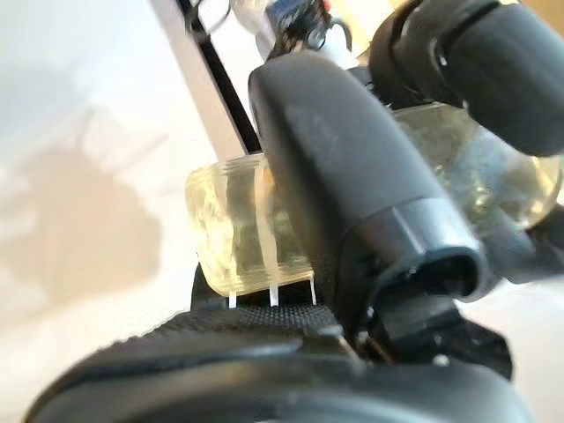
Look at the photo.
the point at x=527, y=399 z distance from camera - 25.7 centimeters
